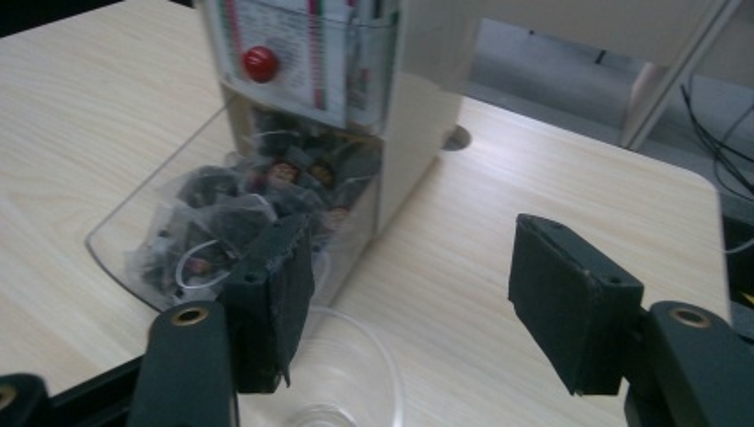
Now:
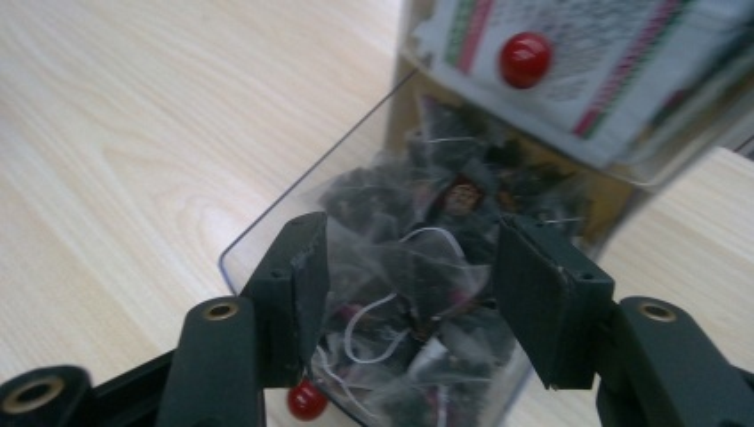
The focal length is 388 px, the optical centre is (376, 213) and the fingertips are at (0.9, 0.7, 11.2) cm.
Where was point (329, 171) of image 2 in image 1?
[179, 170]
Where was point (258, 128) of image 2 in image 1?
[150, 161]
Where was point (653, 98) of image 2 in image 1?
[339, 74]
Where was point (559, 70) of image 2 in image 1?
[288, 67]
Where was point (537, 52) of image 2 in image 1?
[264, 56]
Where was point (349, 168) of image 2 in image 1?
[197, 166]
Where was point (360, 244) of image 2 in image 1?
[200, 216]
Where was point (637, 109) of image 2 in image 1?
[335, 83]
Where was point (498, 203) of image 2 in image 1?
[312, 175]
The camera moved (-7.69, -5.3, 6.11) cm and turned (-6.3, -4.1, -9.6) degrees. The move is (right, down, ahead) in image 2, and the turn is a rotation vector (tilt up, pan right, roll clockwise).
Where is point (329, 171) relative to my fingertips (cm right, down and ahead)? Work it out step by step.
Match in image 1: (179, 170)
Lens distortion: small
Corrected for the turn = (179, 170) rotated by (6.3, 4.1, 9.6) degrees = (222, 98)
Shift in x = 222 - 329 = -107 px
Pixels from centre = 222 - 376 = -154 px
Depth = (focal length * move right - pixels from centre * move ahead) / shift = (388 * (-7.69) - (-154) * 6.11) / (-107) = (-2983.72 - (-940.94)) / (-107) = -2042.78 / (-107) = 19.1 cm
Right of the camera = (x - centre x) * depth / focal length = (329 - 376) * 19.1 / 388 = -2.3 cm
Down from the camera = (y - centre y) * depth / focal length = (171 - 213) * 19.1 / 388 = -2.1 cm
From the fingertips = (right, down, depth) - fingertips = (-2.3, -2.1, 19.1) - (0.9, 0.7, 11.2) = (-3.2, -2.8, 7.9) cm
Between the fingers? no
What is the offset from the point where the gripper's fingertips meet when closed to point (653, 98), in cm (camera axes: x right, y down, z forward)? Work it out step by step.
Match in image 1: (339, 74)
Lens distortion: small
Corrected for the turn = (339, 74) rotated by (6.3, 4.1, 9.6) degrees = (394, 22)
Shift in x = 394 - 653 = -259 px
Pixels from centre = 394 - 376 = 18 px
Depth = (focal length * move right - pixels from centre * move ahead) / shift = (388 * (-7.69) - 18 * 6.11) / (-259) = (-2983.72 - 109.98) / (-259) = -3093.7 / (-259) = 11.9 cm
Right of the camera = (x - centre x) * depth / focal length = (653 - 376) * 11.9 / 388 = 8.5 cm
Down from the camera = (y - centre y) * depth / focal length = (98 - 213) * 11.9 / 388 = -3.5 cm
From the fingertips = (right, down, depth) - fingertips = (8.5, -3.5, 11.9) - (0.9, 0.7, 11.2) = (7.6, -4.2, 0.7) cm
Between the fingers? no
